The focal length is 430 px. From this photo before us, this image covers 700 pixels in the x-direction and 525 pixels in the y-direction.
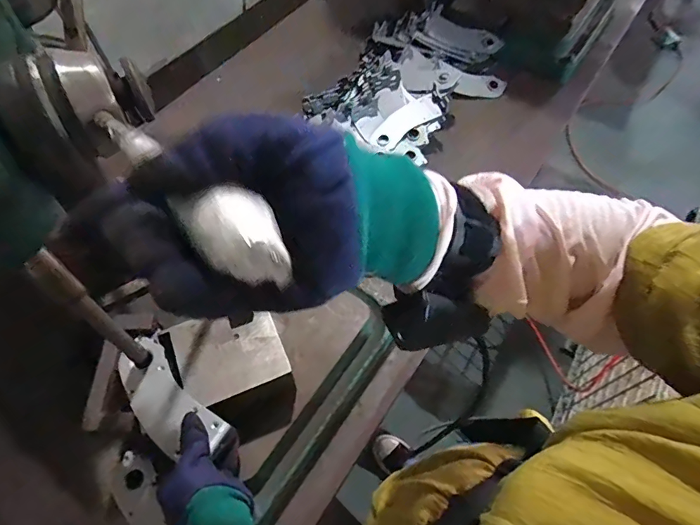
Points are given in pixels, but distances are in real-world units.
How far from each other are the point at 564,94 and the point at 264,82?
794mm

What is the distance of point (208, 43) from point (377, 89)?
86.8 cm

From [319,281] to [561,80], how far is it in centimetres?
118.4

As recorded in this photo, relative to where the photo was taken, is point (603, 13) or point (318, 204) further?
point (603, 13)

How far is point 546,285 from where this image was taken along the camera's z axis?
0.966ft

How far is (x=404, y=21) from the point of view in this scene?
1058 mm

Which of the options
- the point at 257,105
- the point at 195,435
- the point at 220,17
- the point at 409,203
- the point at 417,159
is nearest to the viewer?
the point at 409,203

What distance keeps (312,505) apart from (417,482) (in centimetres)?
23.1

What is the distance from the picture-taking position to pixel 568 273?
0.29 m

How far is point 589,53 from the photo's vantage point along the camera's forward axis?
3.470 feet

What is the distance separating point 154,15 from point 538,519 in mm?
1500

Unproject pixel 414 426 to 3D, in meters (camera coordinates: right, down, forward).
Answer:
(0.199, 0.522, 1.378)

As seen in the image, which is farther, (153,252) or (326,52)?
(326,52)

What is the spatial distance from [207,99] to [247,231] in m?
0.95

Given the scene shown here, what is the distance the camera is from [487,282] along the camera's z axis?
0.28m

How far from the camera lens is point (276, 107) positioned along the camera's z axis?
40.70 inches

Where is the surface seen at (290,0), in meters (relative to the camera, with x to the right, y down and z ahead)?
(-0.239, -1.039, 1.695)

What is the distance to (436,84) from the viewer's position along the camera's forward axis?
904 mm

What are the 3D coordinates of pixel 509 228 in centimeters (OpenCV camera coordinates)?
(9.2, -2.0, 25.8)

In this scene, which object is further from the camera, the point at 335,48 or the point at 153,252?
the point at 335,48

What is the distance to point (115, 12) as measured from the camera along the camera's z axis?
113.3 cm

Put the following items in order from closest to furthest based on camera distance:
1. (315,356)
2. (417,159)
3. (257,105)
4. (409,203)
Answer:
(409,203), (315,356), (417,159), (257,105)

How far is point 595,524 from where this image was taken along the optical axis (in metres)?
0.21
